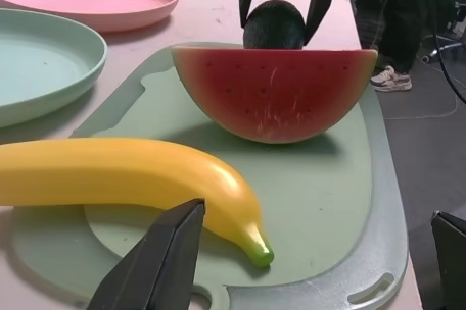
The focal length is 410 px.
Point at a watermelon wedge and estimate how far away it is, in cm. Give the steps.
Location: (268, 95)
Edge pixels: (189, 93), (359, 97)
Size in the image = √((359 - 189)² + (97 - 93)²) = 170 px
Actual size ≈ 10.7 cm
Depth = focal length × actual size / size in the image = 410 × 10.7 / 170 = 25.8 cm
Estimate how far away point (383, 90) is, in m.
2.347
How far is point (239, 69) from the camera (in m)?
0.237
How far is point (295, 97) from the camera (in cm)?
24.8
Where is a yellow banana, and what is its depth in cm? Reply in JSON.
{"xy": [88, 170], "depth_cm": 18.6}
